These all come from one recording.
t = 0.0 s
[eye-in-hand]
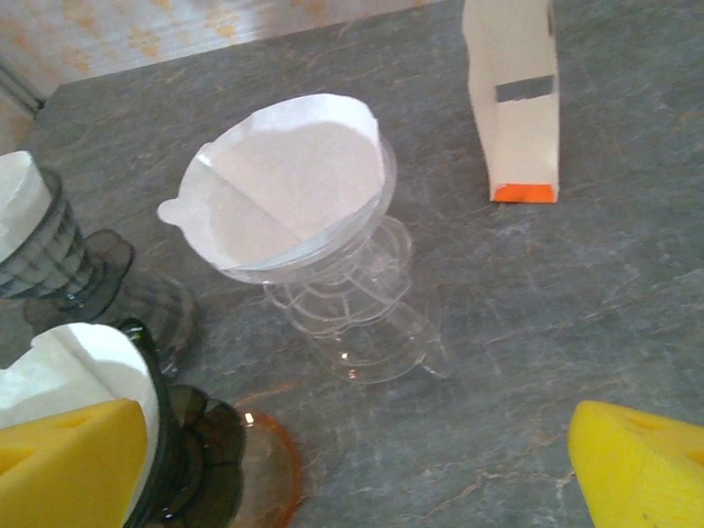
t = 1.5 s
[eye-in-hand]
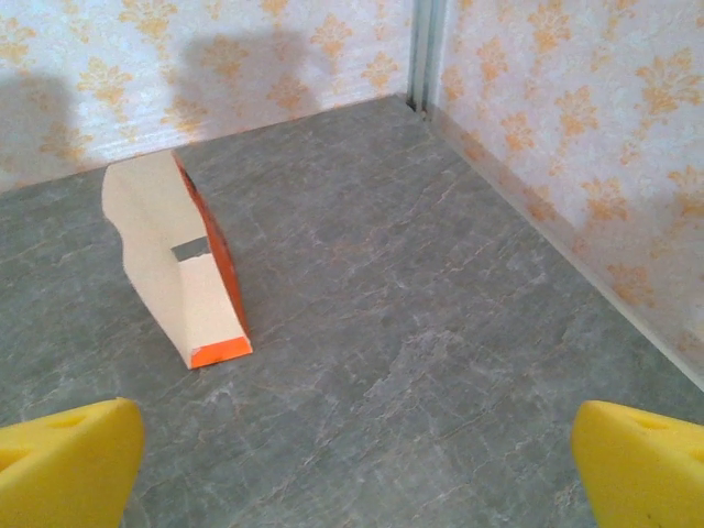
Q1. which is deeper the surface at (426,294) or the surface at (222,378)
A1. the surface at (426,294)

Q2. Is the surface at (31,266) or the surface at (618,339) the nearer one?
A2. the surface at (618,339)

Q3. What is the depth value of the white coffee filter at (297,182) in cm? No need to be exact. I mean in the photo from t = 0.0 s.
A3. 24 centimetres

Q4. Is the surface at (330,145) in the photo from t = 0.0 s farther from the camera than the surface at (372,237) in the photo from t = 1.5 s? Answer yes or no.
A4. no

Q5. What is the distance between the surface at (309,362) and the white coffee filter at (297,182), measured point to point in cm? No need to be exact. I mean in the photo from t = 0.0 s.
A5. 17 centimetres

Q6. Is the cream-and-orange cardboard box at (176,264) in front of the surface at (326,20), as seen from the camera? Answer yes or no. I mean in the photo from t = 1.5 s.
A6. yes

